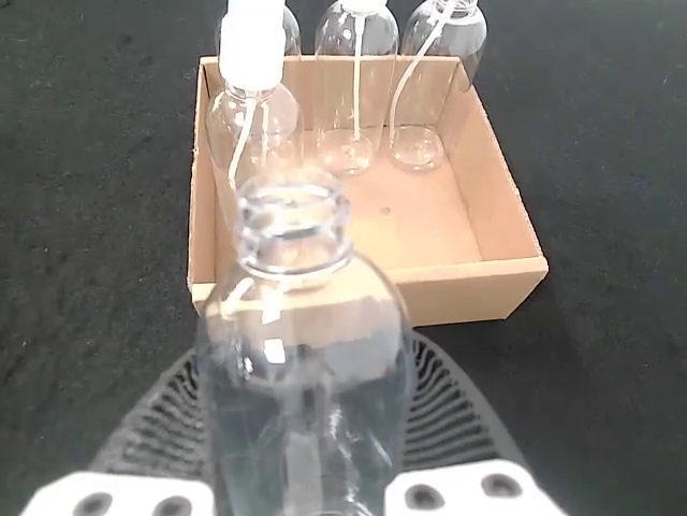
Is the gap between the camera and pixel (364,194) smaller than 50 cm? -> Yes
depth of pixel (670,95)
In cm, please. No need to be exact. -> 34 cm
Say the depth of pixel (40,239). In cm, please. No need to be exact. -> 25 cm
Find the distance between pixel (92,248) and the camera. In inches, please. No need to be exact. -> 10 in
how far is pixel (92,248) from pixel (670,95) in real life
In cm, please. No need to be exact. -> 38 cm
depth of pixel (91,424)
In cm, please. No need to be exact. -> 21 cm
